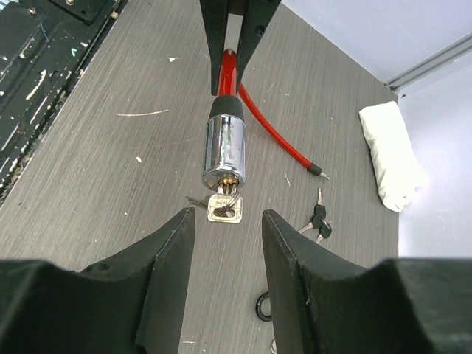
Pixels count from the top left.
Q1. Could you estimate how far the key near column 225, row 209 is from the camera?
A1. 14.9 cm

Q2. Could you estimate how far the chrome lock barrel near column 225, row 151 is from the camera?
A2. 15.8 cm

Q3. So if I just push forward from here, do I pass within 3.1 cm of the chrome lock barrel near column 225, row 151? Reply YES or NO.
A3. YES

